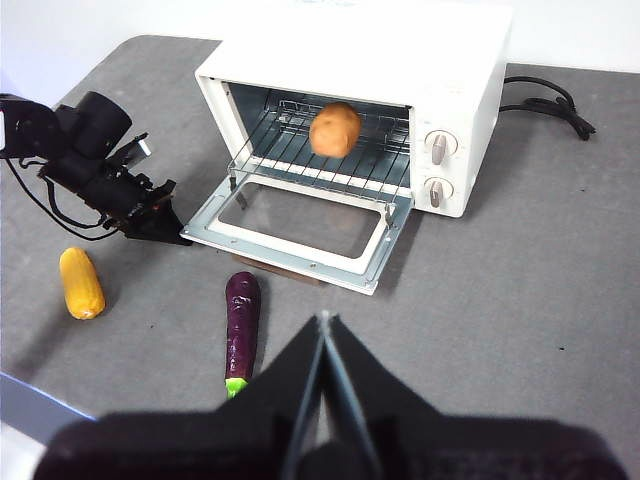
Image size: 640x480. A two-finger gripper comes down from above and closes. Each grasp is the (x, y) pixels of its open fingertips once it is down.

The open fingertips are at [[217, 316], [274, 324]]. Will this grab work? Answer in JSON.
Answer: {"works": true}

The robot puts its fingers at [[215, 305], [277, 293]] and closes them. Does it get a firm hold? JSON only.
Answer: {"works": true}

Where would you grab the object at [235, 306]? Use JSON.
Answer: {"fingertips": [[224, 332], [267, 325]]}

